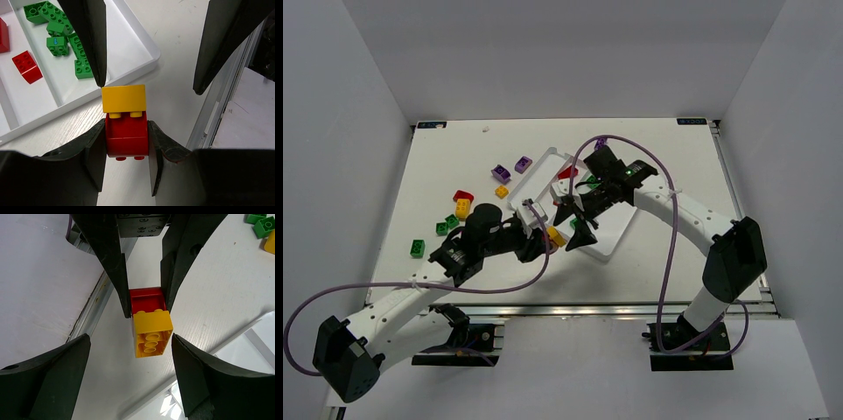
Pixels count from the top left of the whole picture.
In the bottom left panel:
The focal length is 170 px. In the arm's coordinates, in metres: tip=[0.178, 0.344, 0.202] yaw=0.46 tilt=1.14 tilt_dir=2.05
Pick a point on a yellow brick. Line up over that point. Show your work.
Yellow brick: pixel (152, 331)
Where the gripper would land: (131, 339)
Gap right in the picture ≈ 0.019 m
Gap up in the picture ≈ 0.004 m
Picture right, in the arm's axes = (cos(yaw), sin(yaw)) = (cos(0.46), sin(0.46)) = (0.896, 0.444)
Picture up, in the arm's axes = (-sin(yaw), cos(yaw)) = (-0.444, 0.896)
Move = gap right * picture right + gap up * picture up = 0.019 * (0.896, 0.444) + 0.004 * (-0.444, 0.896) = (0.015, 0.012) m
Target = tip + move = (0.178, 0.344) + (0.015, 0.012) = (0.193, 0.356) m
Length of the move = sqrt(0.015^2 + 0.012^2) = 0.019 m
Lined up before moving (within 0.02 m)? 0.019 < 0.02, so yes
